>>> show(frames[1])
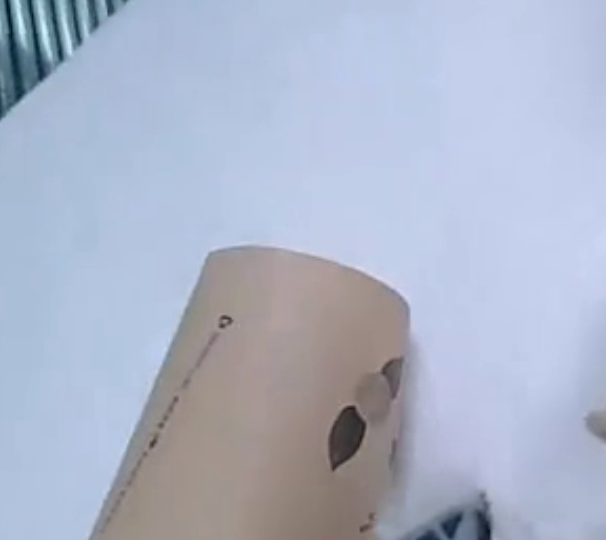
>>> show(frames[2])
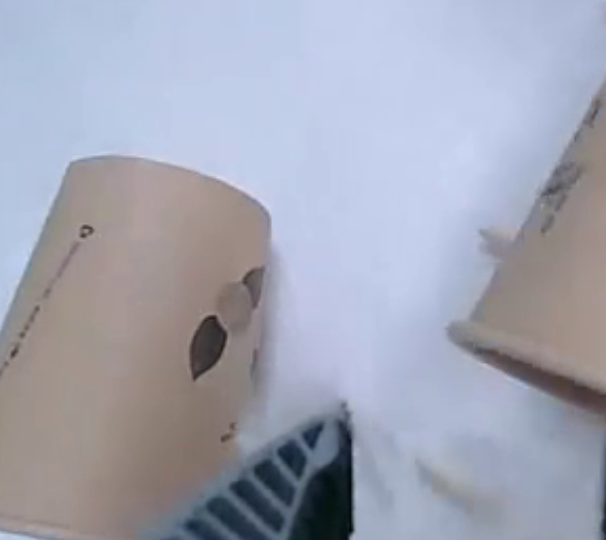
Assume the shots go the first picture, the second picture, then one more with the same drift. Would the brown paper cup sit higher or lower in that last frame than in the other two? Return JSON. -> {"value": "higher"}
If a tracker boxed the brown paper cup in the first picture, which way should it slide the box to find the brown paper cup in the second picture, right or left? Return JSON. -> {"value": "left"}
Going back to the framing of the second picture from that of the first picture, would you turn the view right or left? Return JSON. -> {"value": "right"}
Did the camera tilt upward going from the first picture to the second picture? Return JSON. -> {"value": "no"}
